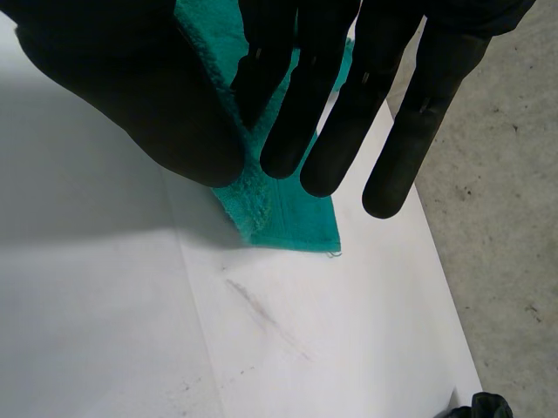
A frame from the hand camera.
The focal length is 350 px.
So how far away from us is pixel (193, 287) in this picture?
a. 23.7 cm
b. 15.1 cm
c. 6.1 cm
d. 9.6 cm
b. 15.1 cm

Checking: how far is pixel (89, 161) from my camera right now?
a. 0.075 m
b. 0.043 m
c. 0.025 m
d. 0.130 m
d. 0.130 m

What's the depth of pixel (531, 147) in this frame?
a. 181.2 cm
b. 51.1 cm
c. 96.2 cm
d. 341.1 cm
b. 51.1 cm

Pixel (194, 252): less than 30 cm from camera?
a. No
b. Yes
b. Yes

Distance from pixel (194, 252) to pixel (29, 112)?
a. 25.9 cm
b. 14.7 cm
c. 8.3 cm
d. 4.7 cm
c. 8.3 cm

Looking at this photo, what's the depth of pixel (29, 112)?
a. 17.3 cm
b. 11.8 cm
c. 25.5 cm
b. 11.8 cm

